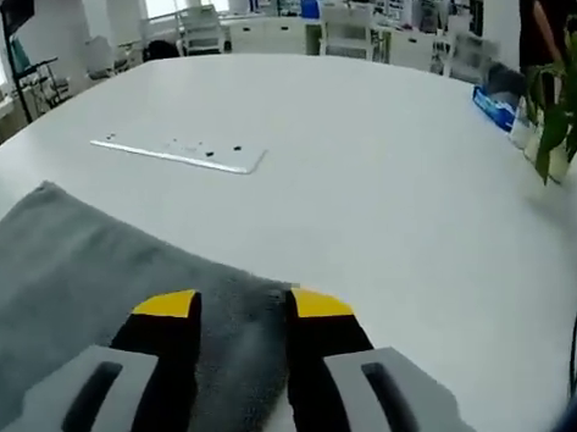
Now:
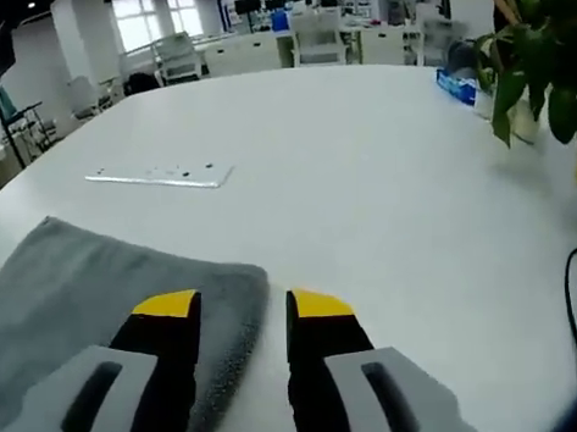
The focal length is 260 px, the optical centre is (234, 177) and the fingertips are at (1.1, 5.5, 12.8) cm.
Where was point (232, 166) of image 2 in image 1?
[264, 151]
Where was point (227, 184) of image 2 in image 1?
[257, 171]
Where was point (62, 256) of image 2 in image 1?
[59, 230]
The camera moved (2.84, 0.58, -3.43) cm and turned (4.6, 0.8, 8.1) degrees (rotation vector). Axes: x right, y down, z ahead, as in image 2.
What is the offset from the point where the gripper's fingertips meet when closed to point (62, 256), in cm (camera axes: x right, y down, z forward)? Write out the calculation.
In image 1: (59, 230)
Lens distortion: too large to triangulate
Depth ≈ 25.9 cm
Right of the camera ≈ -21.3 cm
Down from the camera ≈ 9.8 cm
Offset = (right, down, depth) - fingertips = (-21.3, 9.8, 25.9) - (1.1, 5.5, 12.8) = (-22.4, 4.3, 13.1) cm
Between the fingers? no
